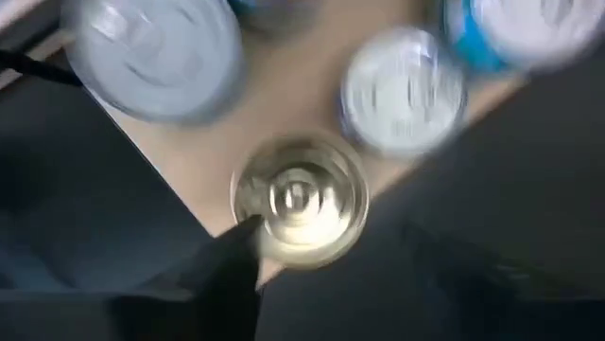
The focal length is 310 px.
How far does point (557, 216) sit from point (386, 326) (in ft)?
0.634

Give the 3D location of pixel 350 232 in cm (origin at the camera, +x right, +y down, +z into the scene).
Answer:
(2.8, 3.7, 19.1)

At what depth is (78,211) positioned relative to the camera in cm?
26.7

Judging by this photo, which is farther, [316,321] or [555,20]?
[316,321]

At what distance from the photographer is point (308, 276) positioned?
282 millimetres

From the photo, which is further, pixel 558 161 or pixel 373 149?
pixel 558 161

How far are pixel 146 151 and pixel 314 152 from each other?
4.95 inches

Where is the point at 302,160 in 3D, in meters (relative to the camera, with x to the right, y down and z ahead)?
(-0.001, -0.008, 0.184)

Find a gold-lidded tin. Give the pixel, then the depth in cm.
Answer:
(302, 198), 18.7 cm

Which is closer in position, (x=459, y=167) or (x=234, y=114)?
(x=234, y=114)

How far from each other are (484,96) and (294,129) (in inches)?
5.65

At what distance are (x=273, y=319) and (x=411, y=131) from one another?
8.24 inches

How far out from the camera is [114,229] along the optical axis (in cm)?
26.9

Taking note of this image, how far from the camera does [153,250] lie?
27.2 cm

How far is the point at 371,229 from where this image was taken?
28.0 centimetres

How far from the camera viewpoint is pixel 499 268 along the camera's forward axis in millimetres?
66

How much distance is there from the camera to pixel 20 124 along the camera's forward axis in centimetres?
25.7

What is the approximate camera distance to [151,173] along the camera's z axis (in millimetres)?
265
